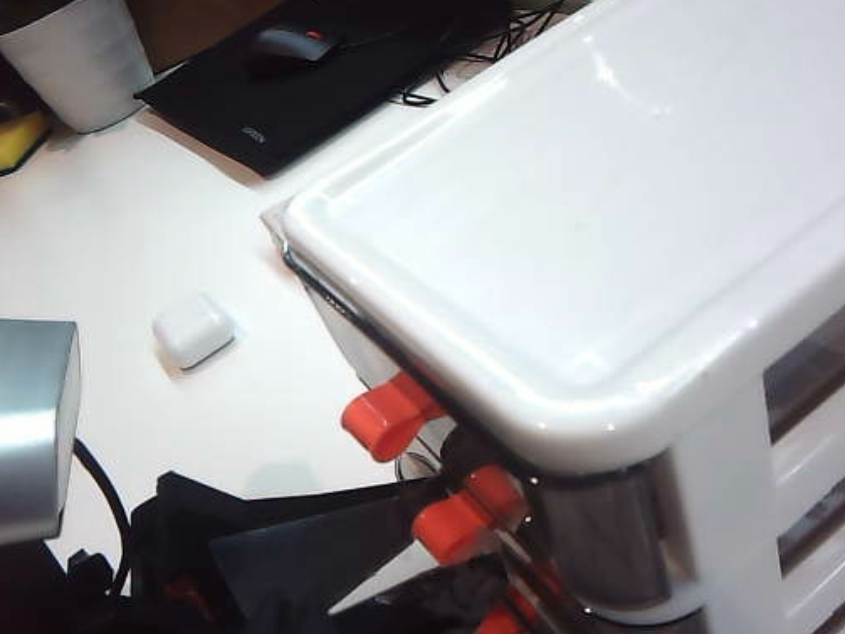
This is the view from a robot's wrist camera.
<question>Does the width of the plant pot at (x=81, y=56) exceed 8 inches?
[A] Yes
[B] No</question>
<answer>[B]</answer>
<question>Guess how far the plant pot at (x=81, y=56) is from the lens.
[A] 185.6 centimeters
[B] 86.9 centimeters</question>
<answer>[B]</answer>
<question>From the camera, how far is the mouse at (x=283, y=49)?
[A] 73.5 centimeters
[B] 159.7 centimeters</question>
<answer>[A]</answer>
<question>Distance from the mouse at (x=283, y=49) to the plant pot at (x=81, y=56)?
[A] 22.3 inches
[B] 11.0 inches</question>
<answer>[B]</answer>
